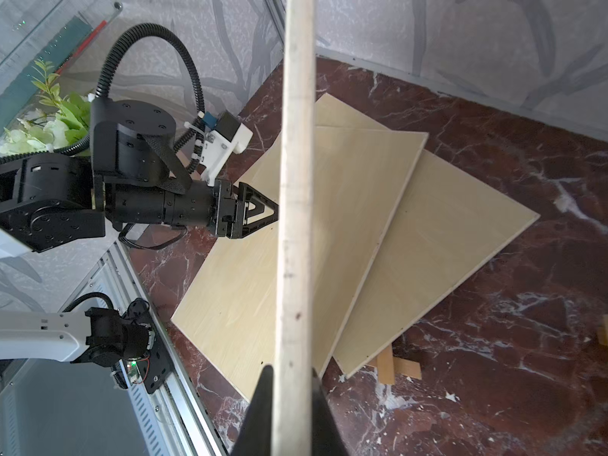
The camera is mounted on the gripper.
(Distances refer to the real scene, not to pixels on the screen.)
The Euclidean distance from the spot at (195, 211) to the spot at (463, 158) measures 43.5 centimetres.
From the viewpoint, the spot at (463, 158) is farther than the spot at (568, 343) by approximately 11.9 centimetres.
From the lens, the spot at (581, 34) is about 35.2 centimetres away.
